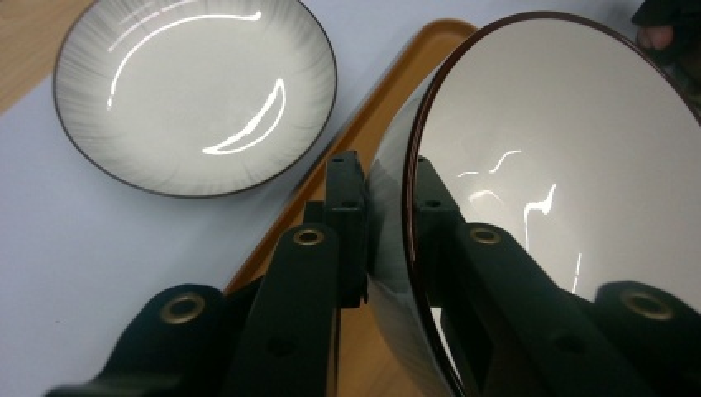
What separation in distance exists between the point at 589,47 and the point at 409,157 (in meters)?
0.06

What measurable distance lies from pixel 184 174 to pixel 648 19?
12.80 inches

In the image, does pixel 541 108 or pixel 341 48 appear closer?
pixel 541 108

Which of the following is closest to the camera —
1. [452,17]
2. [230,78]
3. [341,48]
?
[230,78]

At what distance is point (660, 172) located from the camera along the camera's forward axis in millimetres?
109

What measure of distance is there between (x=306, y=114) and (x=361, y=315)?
142mm

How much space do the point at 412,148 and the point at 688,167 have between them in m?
0.09

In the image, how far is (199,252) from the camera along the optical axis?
0.764ft

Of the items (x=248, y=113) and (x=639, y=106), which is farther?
(x=248, y=113)

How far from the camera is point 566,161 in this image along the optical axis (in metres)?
0.12

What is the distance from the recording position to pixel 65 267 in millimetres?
220

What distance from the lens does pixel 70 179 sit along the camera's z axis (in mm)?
237

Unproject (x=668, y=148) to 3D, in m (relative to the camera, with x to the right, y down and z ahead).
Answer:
(0.096, -0.015, 0.107)

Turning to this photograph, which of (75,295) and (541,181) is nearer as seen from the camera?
(541,181)

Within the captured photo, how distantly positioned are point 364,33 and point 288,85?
8.7 cm

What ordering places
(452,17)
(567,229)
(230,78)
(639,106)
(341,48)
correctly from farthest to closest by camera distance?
(452,17) → (341,48) → (230,78) → (567,229) → (639,106)

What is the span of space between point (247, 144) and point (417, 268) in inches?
8.13

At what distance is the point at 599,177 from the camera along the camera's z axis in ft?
0.39

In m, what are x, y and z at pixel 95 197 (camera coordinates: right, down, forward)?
(-0.168, 0.000, 0.236)

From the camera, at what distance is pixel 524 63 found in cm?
10.0

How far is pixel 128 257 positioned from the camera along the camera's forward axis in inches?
8.92

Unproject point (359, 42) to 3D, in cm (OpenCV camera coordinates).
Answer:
(0.9, -13.0, 29.9)

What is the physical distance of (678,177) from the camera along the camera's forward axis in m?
0.11
